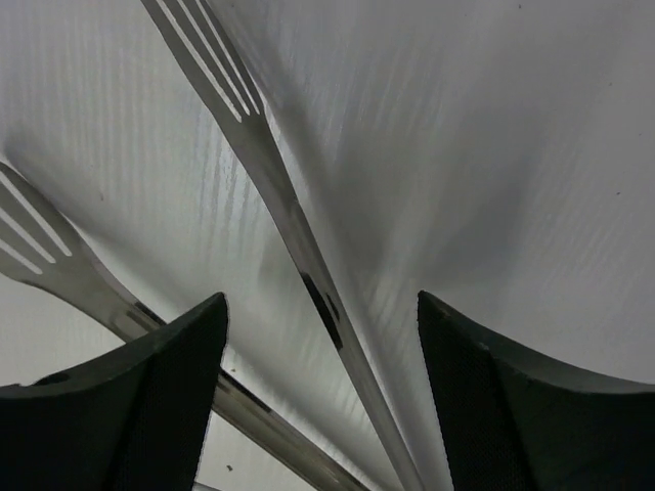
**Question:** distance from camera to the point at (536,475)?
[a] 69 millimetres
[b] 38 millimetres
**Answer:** a

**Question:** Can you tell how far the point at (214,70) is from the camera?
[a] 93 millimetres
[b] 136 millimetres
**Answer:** b

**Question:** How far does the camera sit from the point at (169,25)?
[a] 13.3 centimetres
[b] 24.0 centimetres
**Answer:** a

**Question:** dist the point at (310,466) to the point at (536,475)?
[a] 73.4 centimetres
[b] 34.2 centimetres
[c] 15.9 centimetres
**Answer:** c

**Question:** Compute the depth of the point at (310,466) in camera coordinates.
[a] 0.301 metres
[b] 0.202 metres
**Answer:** b

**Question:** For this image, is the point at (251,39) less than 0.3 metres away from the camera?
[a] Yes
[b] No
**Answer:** a

